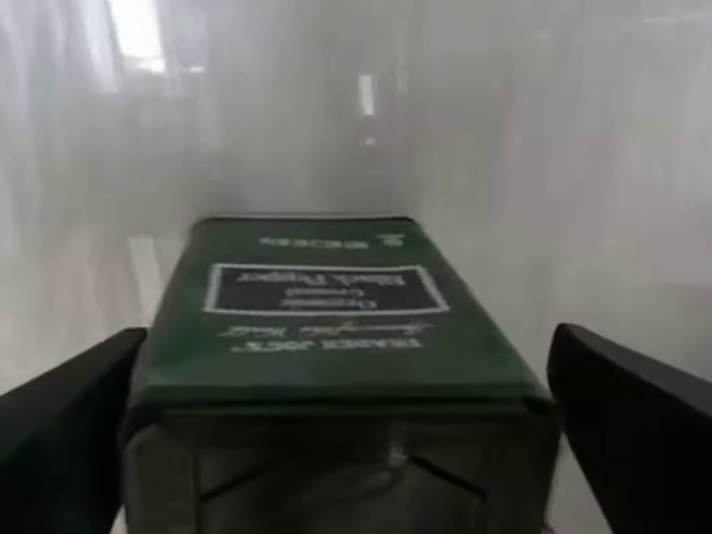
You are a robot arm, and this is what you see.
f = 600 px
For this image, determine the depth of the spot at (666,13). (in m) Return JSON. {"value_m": 0.150}
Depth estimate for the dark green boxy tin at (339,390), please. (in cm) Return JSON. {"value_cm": 7.9}
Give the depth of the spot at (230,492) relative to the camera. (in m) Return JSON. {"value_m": 0.078}
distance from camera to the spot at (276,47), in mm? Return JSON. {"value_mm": 140}
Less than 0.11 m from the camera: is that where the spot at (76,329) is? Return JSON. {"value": false}
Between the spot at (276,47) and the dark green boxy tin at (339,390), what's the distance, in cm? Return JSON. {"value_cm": 9.3}
